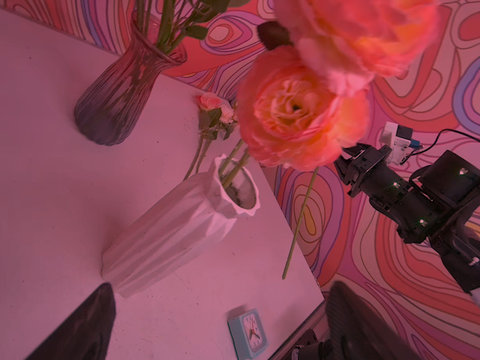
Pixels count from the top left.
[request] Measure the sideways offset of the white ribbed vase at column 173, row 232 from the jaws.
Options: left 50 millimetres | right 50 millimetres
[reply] left 50 millimetres
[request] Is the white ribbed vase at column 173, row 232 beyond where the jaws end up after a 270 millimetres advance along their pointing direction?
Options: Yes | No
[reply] No
